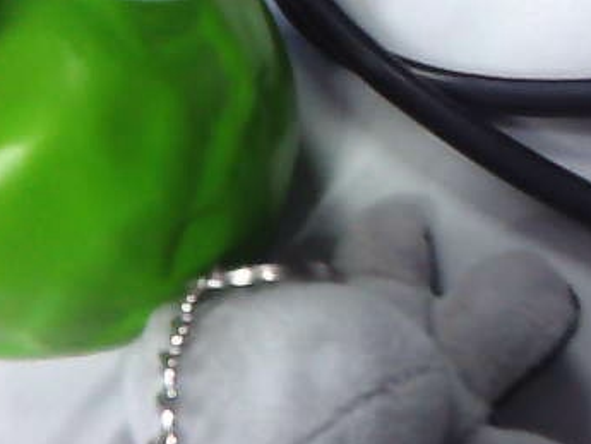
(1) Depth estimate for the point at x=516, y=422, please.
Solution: 128 millimeters
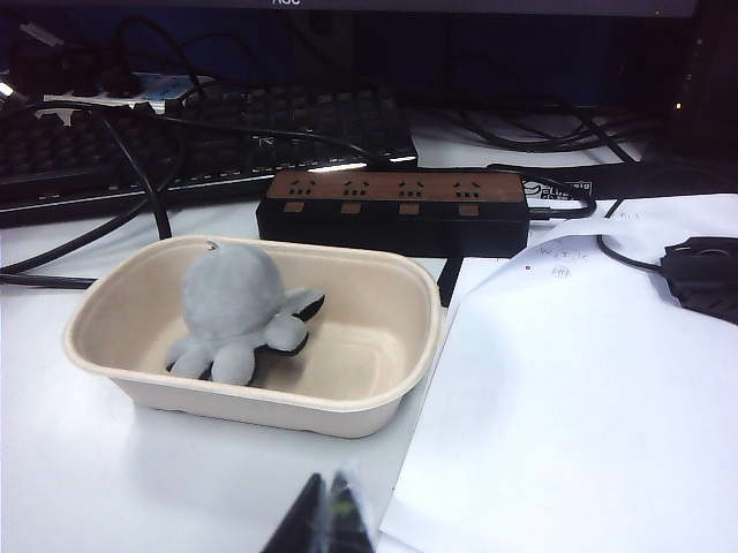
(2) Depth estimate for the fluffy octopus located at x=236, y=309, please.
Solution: 246 millimeters
